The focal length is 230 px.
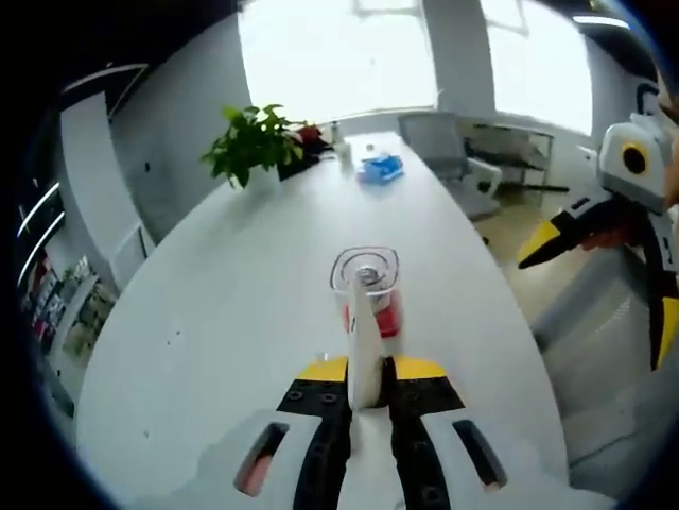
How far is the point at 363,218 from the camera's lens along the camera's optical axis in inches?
19.50

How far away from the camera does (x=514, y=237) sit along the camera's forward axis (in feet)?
4.825

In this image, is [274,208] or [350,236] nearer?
[350,236]

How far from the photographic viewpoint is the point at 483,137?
156.1cm

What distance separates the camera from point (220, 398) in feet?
0.712

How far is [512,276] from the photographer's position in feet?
3.929

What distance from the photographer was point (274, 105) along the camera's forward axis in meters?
0.697

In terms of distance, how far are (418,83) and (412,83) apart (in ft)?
0.195

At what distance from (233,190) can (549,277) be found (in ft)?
6.375

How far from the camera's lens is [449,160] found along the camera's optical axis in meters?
1.283

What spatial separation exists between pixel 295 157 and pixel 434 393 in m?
0.896

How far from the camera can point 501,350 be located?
0.719 feet

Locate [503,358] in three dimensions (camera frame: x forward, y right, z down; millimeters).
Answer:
(210, 168, 115)

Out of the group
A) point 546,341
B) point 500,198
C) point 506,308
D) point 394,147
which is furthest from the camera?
point 500,198

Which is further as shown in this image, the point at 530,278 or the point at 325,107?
the point at 325,107

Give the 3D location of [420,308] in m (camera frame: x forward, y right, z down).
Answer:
(0.292, 0.080, 0.063)

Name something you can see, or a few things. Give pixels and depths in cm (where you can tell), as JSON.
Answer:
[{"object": "white table", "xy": [212, 319], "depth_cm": 33.1}, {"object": "white tube", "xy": [364, 340]}, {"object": "red collar", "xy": [388, 320], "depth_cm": 14.1}, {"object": "potted plant", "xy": [251, 143], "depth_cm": 61.5}, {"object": "blue packet", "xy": [380, 167], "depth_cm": 60.4}]

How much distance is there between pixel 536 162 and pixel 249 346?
2492 millimetres
